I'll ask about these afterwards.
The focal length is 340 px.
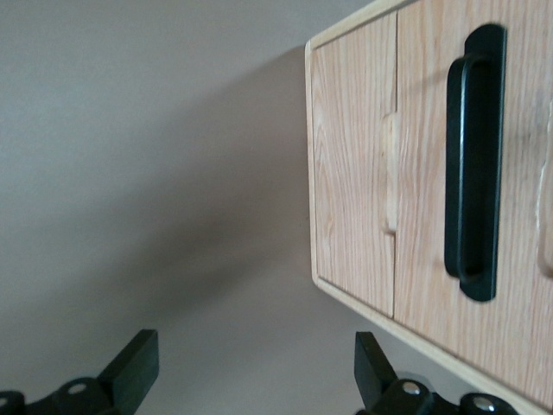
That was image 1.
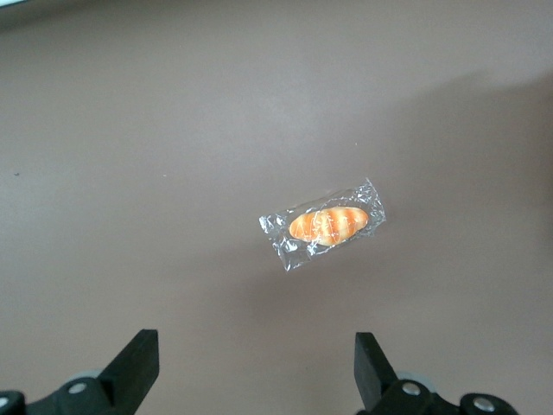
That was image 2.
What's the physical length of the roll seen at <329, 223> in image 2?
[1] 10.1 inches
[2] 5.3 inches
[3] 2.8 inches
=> [2] 5.3 inches
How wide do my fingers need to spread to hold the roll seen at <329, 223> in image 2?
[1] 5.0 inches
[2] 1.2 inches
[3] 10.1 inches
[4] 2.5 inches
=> [4] 2.5 inches
